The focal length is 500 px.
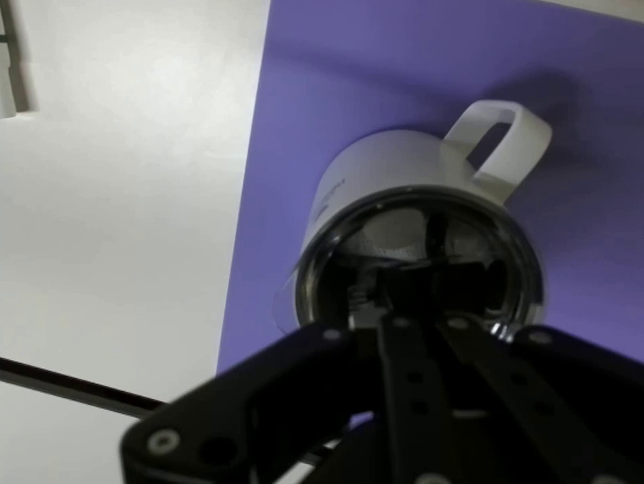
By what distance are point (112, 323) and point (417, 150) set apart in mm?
215

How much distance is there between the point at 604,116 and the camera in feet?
0.776

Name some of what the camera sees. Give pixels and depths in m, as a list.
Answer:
- cup [394,160]: 0.189 m

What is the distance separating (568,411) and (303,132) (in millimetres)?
188

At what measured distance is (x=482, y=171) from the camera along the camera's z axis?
17.1cm

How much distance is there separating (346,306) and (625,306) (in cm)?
18.2

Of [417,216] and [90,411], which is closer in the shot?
[417,216]

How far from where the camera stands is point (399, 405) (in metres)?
0.090

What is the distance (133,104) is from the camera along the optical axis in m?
0.250

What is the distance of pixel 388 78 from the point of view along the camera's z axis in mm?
236

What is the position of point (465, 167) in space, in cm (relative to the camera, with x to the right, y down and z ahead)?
(5.4, -2.8, 19.1)

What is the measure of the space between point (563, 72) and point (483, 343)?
0.166 m

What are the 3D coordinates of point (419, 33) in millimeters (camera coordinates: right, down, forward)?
(44, -94, 227)

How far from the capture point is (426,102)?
9.40 inches

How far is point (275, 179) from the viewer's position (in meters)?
0.259

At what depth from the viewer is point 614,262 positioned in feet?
0.869

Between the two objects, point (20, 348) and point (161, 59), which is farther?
point (20, 348)
